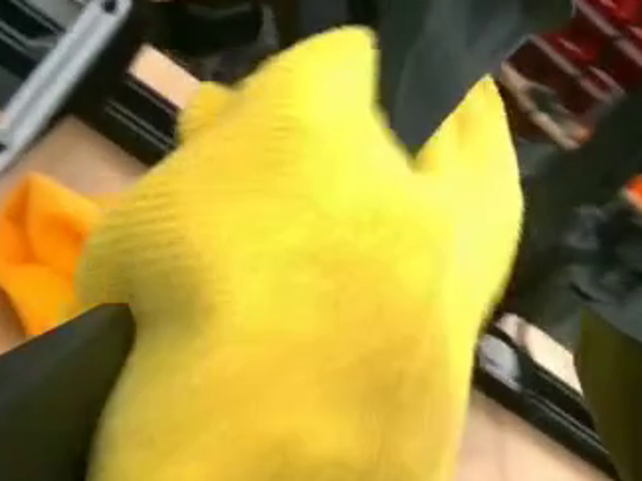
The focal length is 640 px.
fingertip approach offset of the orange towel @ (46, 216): 8.5 in
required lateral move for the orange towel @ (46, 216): left
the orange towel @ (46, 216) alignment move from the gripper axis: left: 5.7 in, then down: 2.4 in
